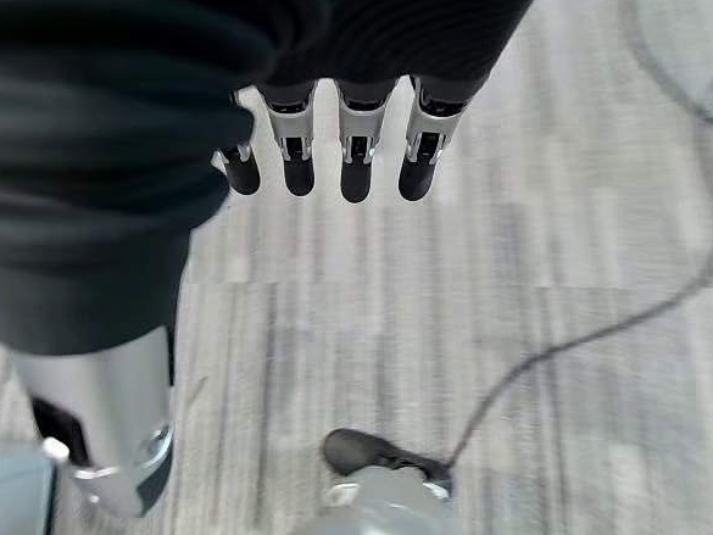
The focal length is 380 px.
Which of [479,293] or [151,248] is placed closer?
[151,248]

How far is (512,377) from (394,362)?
17.1 cm

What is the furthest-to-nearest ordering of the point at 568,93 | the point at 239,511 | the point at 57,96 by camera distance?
the point at 568,93 > the point at 239,511 > the point at 57,96

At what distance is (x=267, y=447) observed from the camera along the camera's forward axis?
0.577m

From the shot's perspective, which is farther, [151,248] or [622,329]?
[622,329]

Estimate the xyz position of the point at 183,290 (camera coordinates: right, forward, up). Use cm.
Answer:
(-29.9, 64.3, -4.0)

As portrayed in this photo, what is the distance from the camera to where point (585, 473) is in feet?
1.782

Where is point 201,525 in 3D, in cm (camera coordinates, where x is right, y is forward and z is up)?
(-23.6, 55.8, -39.4)

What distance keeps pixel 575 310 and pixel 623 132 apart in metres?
0.295

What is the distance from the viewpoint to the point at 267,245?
25.54 inches

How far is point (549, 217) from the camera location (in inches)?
24.75

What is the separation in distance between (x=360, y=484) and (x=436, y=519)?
0.304 feet

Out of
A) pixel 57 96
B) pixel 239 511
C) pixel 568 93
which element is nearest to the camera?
pixel 57 96

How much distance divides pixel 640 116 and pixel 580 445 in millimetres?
512

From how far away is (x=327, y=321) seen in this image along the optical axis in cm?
61.5

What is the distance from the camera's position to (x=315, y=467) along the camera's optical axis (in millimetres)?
566

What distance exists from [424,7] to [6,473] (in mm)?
733

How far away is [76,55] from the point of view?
43 millimetres

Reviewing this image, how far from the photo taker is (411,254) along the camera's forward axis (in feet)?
2.068

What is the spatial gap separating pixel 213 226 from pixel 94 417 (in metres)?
0.646

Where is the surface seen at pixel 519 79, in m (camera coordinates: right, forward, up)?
(0.271, 0.685, 0.313)

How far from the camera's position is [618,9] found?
70.0cm
